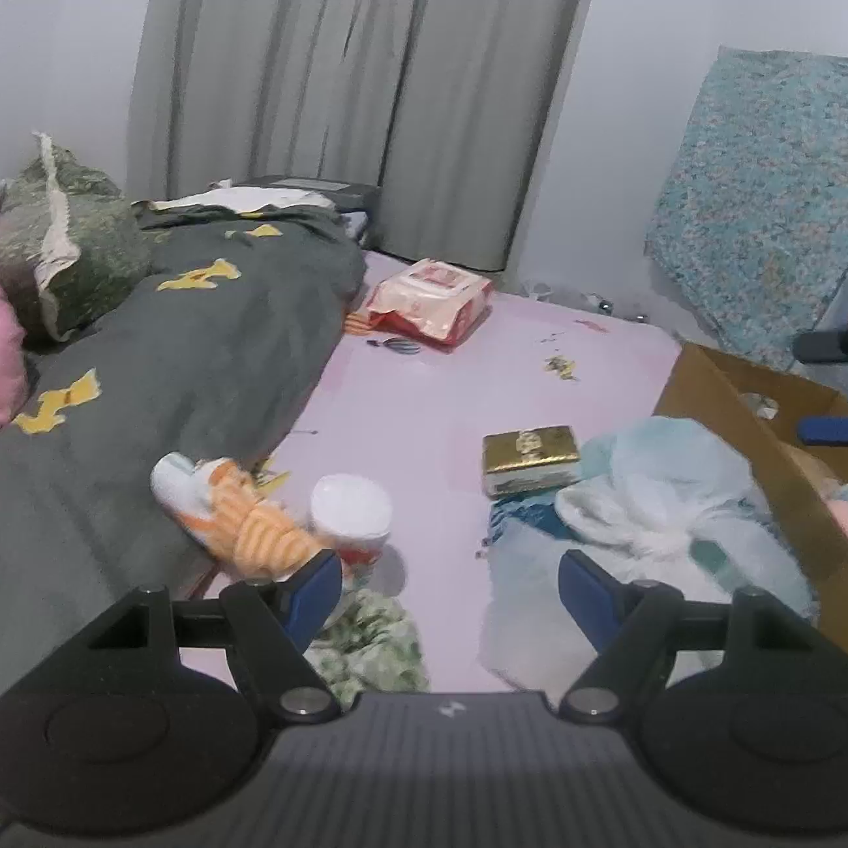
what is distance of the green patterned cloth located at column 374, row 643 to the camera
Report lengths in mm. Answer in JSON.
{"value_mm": 236}
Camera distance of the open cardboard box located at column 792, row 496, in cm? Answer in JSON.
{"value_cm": 29.4}
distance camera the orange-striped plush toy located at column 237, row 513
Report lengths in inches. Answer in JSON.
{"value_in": 9.2}
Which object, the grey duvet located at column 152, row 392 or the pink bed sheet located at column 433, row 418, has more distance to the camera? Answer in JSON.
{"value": "pink bed sheet"}
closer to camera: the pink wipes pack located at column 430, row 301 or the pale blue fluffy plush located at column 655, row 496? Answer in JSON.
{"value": "pale blue fluffy plush"}
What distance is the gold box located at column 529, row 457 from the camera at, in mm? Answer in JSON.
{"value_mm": 374}
